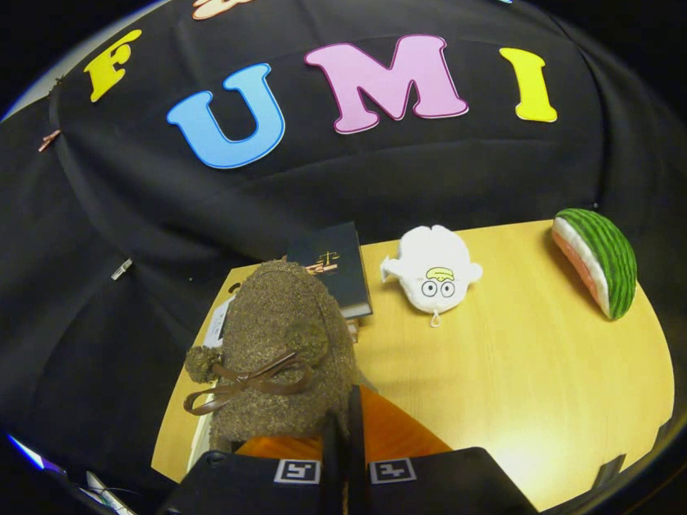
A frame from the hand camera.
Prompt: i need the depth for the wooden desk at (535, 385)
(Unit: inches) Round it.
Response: roughly 12 in

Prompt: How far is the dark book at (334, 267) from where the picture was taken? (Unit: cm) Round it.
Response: roughly 52 cm

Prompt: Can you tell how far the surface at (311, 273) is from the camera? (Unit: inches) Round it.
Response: roughly 21 in

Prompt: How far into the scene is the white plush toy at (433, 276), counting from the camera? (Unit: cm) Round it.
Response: roughly 46 cm

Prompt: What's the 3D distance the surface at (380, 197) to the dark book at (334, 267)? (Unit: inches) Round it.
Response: roughly 13 in

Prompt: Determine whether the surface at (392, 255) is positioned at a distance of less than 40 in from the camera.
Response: yes

